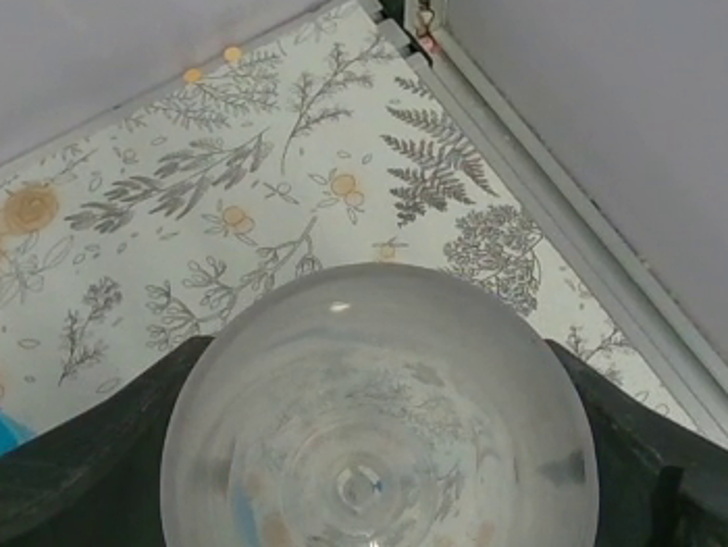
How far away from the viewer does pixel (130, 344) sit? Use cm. 38.7cm
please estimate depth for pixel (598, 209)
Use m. 0.465m
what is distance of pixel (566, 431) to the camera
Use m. 0.103m
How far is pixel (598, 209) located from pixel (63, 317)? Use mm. 293mm
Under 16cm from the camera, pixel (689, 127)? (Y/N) N
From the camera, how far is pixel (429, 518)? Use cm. 10.7cm
